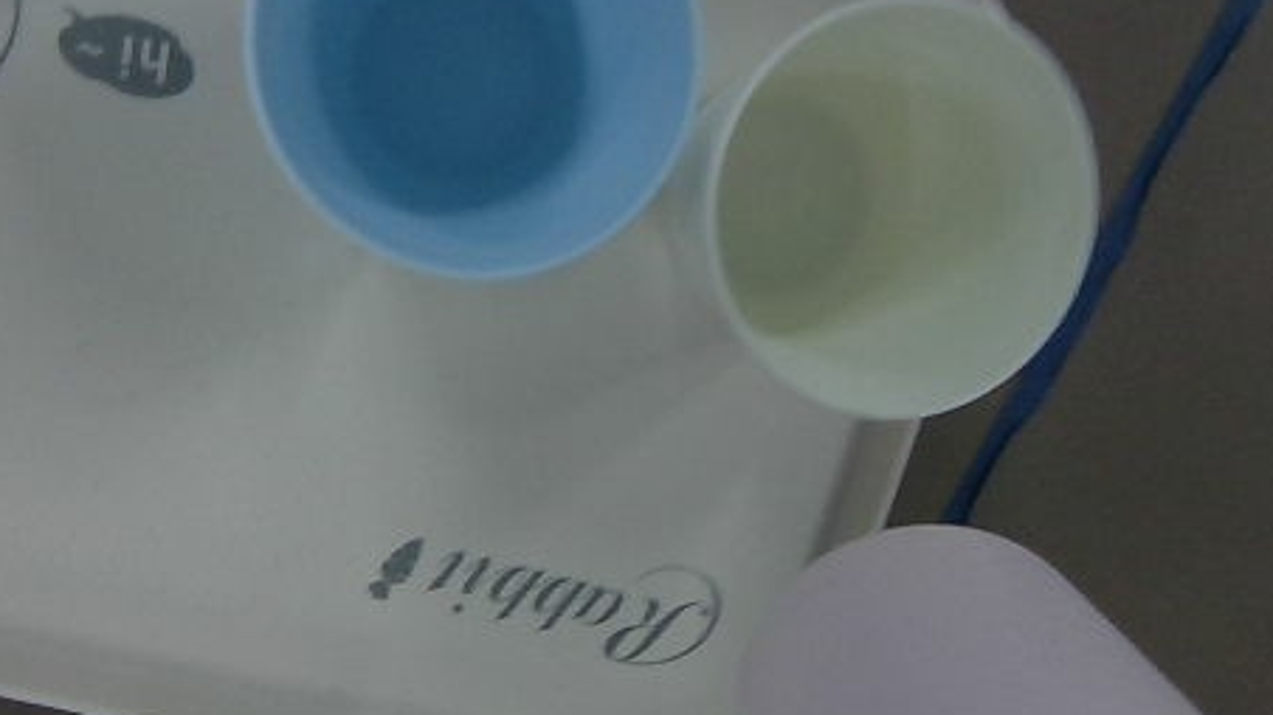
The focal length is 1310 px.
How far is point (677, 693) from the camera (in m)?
0.34
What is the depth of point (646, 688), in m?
0.33
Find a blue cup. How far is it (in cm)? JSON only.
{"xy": [477, 15], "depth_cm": 29.9}
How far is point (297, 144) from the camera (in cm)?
23.1
